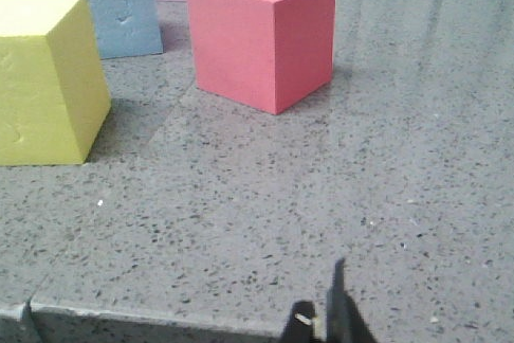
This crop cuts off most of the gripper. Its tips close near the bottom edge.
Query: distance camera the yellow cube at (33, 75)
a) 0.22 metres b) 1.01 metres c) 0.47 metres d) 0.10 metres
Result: a)
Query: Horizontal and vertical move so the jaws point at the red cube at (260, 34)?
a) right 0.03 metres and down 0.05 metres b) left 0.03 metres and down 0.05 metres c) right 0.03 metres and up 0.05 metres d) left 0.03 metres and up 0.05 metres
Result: d)
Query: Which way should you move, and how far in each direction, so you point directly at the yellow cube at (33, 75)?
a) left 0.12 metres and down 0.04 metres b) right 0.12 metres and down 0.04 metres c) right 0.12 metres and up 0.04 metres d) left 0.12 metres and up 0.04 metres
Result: d)
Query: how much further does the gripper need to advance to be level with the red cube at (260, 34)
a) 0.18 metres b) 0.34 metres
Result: a)
